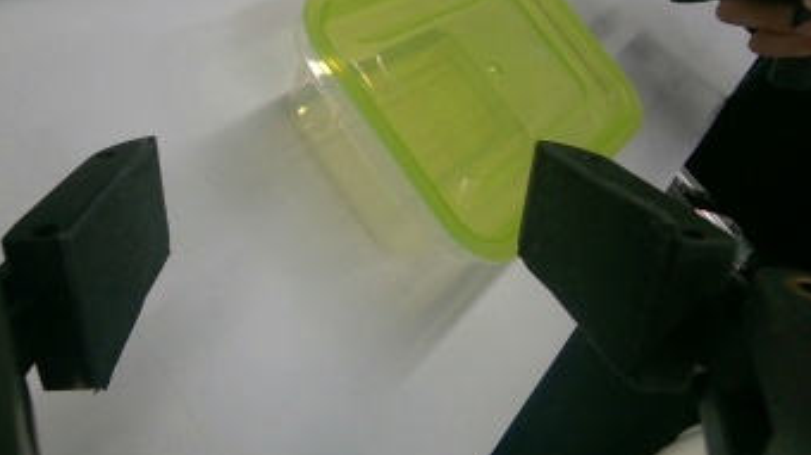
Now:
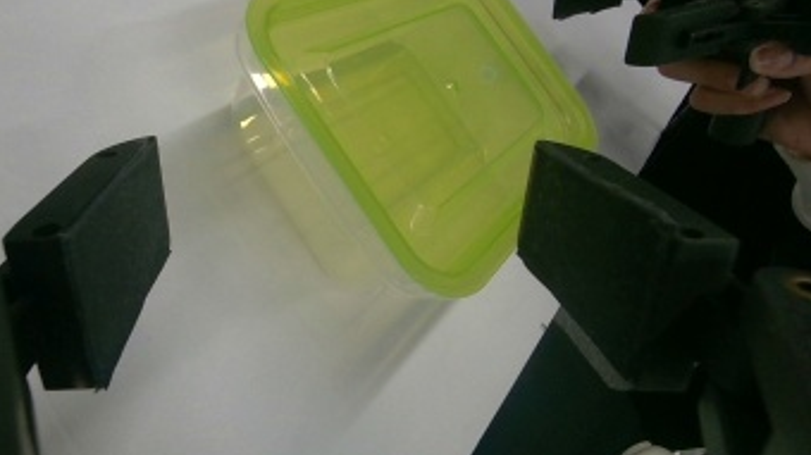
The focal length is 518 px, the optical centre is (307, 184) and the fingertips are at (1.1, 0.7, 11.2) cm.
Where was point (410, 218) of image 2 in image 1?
[457, 192]
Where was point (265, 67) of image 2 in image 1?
[322, 58]
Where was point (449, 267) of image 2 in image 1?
[496, 235]
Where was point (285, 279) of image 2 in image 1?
[339, 250]
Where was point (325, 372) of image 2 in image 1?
[379, 334]
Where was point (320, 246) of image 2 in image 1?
[373, 220]
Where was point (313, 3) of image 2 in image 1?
out of view
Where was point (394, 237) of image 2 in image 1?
[443, 209]
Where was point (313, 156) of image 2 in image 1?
[367, 135]
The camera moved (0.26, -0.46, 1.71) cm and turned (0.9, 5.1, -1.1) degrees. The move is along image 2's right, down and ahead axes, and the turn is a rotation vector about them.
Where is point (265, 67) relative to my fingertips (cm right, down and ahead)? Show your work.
Match in image 1: (322, 58)
Lens distortion: small
Without the rotation = (322, 58) rotated by (-0.9, -5.1, 1.1) degrees = (278, 66)
Disparity in x = 278 - 265 = 13 px
Pixels from centre = 278 - 307 = -29 px
Depth = (focal length * move right - pixels from centre * move ahead) / disparity = (518 * 0.26 - (-29) * 1.71) / 13 = (134.68 - (-49.59)) / 13 = 184.27 / 13 = 14.2 cm
Right of the camera = (x - centre x) * depth / focal length = (265 - 307) * 14.2 / 518 = -1.2 cm
Down from the camera = (y - centre y) * depth / focal length = (67 - 184) * 14.2 / 518 = -3.2 cm
From the fingertips = (right, down, depth) - fingertips = (-1.2, -3.2, 14.2) - (1.1, 0.7, 11.2) = (-2.3, -3.9, 3.0) cm
Between the fingers? no
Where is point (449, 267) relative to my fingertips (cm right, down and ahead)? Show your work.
Match in image 1: (496, 235)
Lens distortion: small
Without the rotation = (496, 235) rotated by (-0.9, -5.1, 1.1) degrees = (444, 245)
Disparity in y = 245 - 267 = -22 px
Pixels from centre = 245 - 184 = 61 px
Depth = (focal length * move down - pixels from centre * move ahead) / disparity = (518 * (-0.46) - 61 * 1.71) / (-22) = (-238.28 - 104.31) / (-22) = -342.59 / (-22) = 15.6 cm
Right of the camera = (x - centre x) * depth / focal length = (449 - 307) * 15.6 / 518 = 4.3 cm
Down from the camera = (y - centre y) * depth / focal length = (267 - 184) * 15.6 / 518 = 2.5 cm
From the fingertips = (right, down, depth) - fingertips = (4.3, 2.5, 15.6) - (1.1, 0.7, 11.2) = (3.2, 1.8, 4.4) cm
Between the fingers? no
